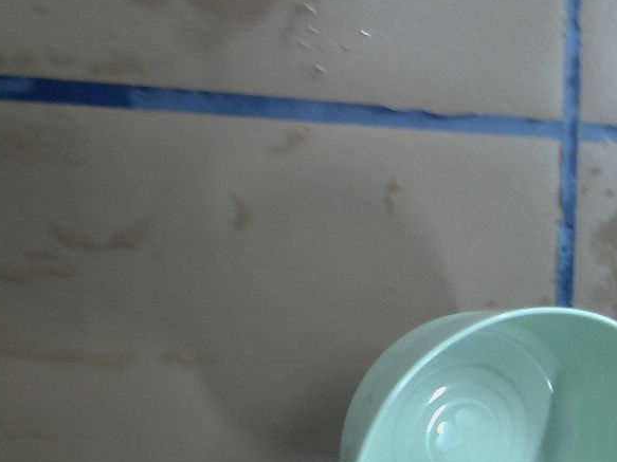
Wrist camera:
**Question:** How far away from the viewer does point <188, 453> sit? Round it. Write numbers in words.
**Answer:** twenty-one centimetres

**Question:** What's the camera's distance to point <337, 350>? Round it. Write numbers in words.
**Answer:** twenty-two centimetres

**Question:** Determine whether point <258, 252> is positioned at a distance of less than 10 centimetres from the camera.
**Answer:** no

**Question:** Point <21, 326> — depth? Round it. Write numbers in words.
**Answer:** nineteen centimetres

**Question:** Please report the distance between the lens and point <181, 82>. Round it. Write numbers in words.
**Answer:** twenty centimetres

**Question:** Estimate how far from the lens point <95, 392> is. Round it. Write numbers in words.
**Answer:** twenty centimetres

